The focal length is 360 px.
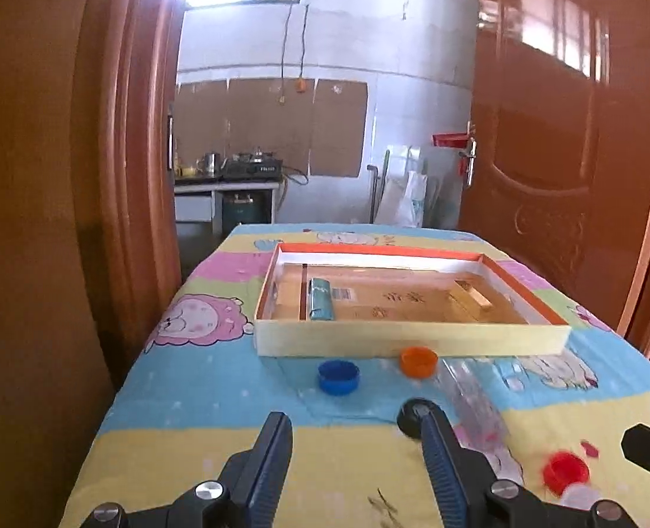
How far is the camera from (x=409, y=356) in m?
0.28

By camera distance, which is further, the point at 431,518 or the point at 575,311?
the point at 575,311

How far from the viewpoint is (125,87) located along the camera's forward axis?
10.49 inches

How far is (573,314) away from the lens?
0.40m

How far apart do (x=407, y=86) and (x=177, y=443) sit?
2.50m

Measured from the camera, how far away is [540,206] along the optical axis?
856 mm

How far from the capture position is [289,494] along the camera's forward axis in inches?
6.30

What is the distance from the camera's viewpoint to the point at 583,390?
245mm

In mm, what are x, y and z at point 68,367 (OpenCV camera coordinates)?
(-186, 63, 203)

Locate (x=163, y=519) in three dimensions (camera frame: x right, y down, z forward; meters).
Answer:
(-0.040, 0.057, 0.062)

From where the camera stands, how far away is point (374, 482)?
0.17 meters

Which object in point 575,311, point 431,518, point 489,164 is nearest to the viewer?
point 431,518

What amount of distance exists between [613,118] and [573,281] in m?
0.41

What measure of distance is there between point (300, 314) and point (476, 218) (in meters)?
1.05

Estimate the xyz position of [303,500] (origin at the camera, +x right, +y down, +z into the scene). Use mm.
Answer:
(-14, 119, 156)

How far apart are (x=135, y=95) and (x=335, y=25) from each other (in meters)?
2.29

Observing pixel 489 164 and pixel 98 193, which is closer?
pixel 98 193

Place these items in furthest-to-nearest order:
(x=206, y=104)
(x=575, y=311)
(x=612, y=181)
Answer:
(x=206, y=104)
(x=612, y=181)
(x=575, y=311)

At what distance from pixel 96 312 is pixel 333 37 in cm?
237.0

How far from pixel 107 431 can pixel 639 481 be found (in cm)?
36.5

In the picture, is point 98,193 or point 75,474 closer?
point 75,474

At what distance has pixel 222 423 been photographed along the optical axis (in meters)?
0.21

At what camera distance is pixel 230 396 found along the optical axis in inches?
9.28
